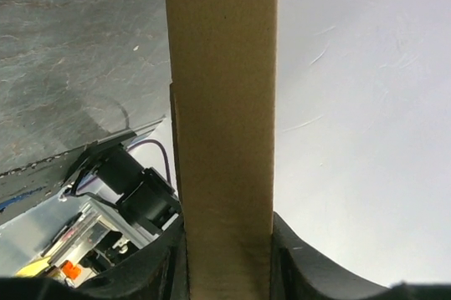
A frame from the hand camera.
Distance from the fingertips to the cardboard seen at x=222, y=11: 3.4 inches.
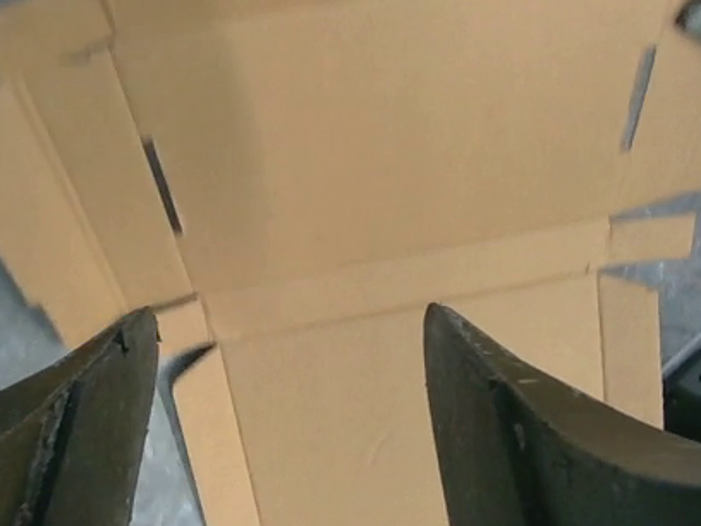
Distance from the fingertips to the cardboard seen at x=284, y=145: 4.8 inches.
